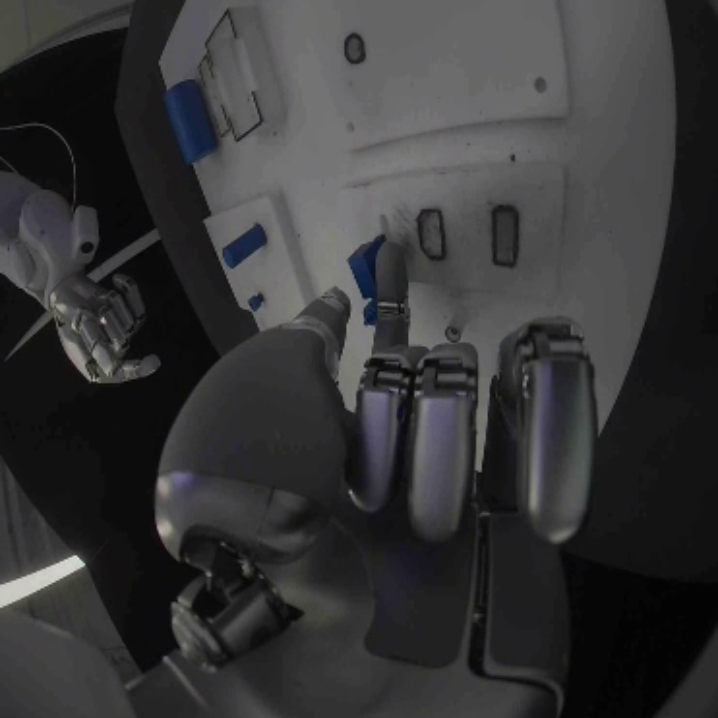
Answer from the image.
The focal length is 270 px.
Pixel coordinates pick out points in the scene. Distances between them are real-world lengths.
dist the spot at pixel (451, 103) to the spot at pixel (500, 86) = 22 millimetres.
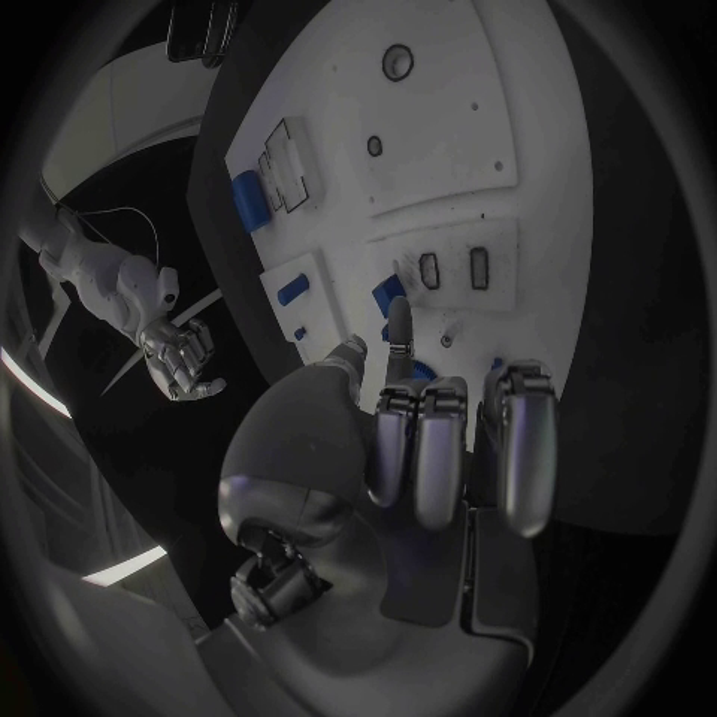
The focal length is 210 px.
dist the spot at pixel (290, 200) to the spot at pixel (436, 369) = 200 millimetres.
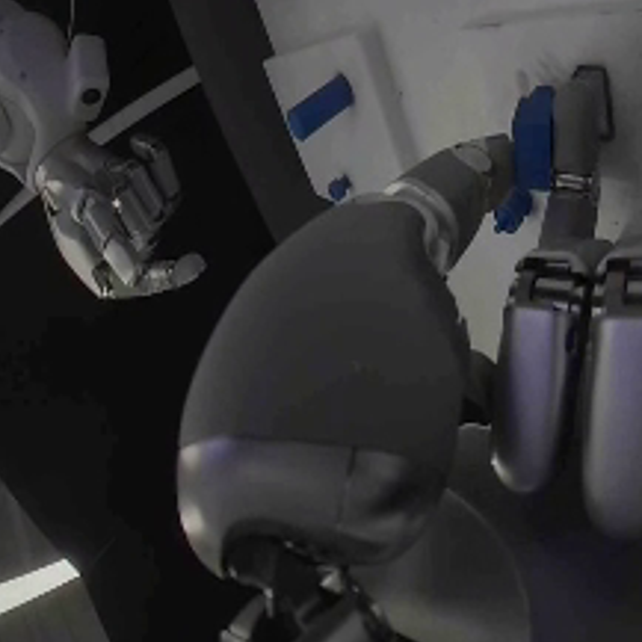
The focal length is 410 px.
dist the spot at pixel (536, 214) to the spot at pixel (483, 78) = 62 millimetres.
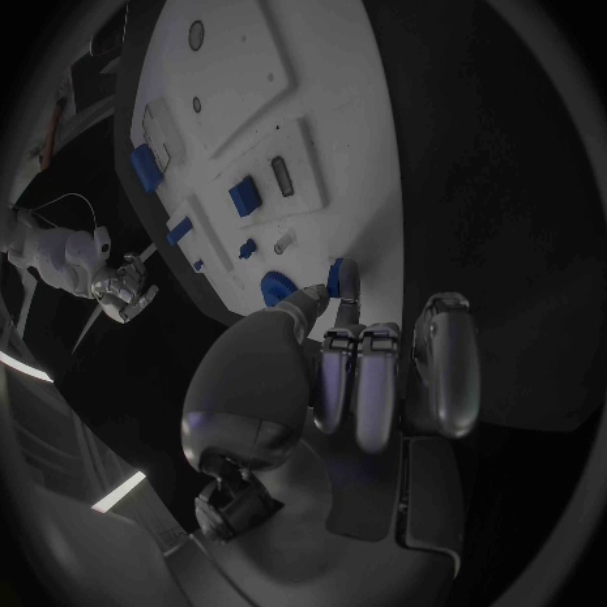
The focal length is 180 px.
dist the spot at pixel (393, 148) to the spot at pixel (217, 308) = 537 millimetres.
